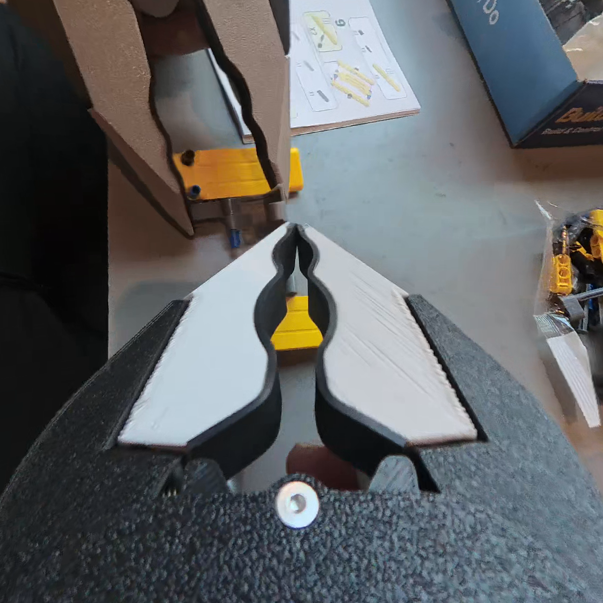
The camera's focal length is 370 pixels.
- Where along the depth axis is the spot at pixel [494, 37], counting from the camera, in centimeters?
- I'd estimate 24.4 cm.
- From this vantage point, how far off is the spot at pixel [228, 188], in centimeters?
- 18.0 cm.
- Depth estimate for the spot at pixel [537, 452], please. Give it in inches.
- 2.6 in or so.
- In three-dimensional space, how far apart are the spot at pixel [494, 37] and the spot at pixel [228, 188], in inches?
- I'd say 8.8 in.
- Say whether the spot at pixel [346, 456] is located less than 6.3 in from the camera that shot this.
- yes
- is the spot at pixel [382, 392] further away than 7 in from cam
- no
